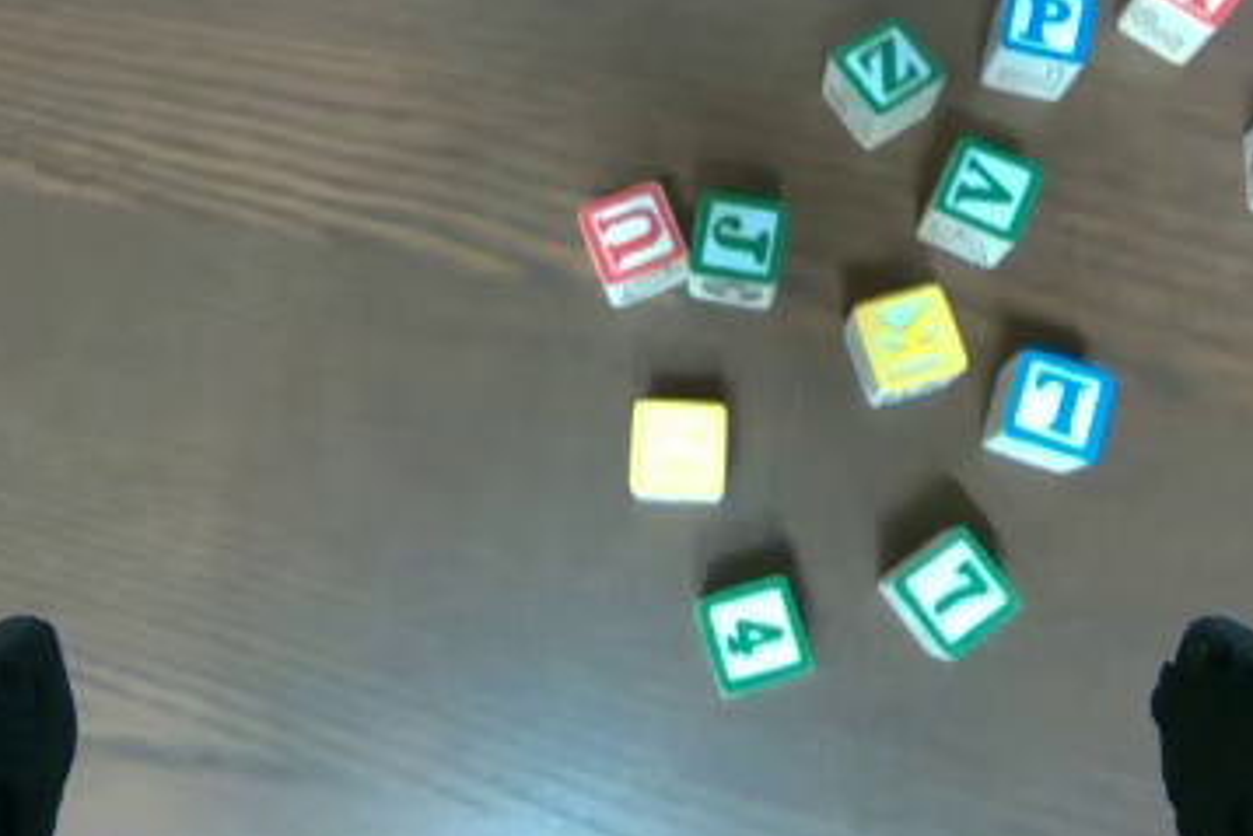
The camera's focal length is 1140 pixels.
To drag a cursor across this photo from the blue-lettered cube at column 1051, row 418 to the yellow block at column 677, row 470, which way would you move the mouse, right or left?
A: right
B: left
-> B
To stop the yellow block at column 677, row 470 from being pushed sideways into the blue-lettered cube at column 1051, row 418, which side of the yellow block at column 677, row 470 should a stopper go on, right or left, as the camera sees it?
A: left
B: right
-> B
